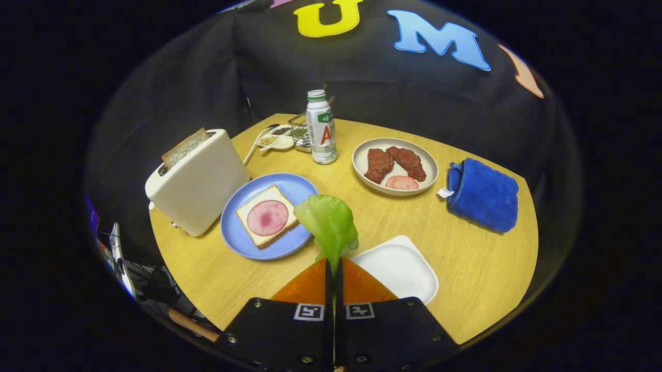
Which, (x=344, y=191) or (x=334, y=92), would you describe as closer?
(x=344, y=191)

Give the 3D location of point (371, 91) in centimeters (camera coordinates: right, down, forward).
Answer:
(13.2, -41.5, 51.3)

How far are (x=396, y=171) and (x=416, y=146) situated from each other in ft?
0.403

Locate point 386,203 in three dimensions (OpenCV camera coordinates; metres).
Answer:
(0.103, 0.036, 0.327)

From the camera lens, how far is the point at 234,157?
0.311 meters

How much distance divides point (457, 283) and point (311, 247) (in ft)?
0.922

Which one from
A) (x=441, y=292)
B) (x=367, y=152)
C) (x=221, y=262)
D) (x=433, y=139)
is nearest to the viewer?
(x=441, y=292)

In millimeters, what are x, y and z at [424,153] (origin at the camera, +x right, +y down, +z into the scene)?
(238, -108, 392)

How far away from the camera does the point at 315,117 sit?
32.4cm

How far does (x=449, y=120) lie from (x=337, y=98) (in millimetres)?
453

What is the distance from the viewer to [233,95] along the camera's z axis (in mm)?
641

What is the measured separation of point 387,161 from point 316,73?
534 mm

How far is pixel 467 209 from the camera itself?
0.260 metres

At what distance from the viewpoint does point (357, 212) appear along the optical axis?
0.321 metres

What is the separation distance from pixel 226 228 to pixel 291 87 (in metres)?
0.717

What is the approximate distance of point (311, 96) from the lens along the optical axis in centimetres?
29.2

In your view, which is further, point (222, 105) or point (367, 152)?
point (222, 105)

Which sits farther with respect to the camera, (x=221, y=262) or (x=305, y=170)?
(x=305, y=170)

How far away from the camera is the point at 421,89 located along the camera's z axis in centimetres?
42.0

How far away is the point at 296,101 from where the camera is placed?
669 mm

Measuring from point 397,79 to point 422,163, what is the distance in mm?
369

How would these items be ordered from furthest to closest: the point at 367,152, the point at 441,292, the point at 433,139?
the point at 433,139
the point at 367,152
the point at 441,292

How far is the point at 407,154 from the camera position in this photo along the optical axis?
40.2 cm
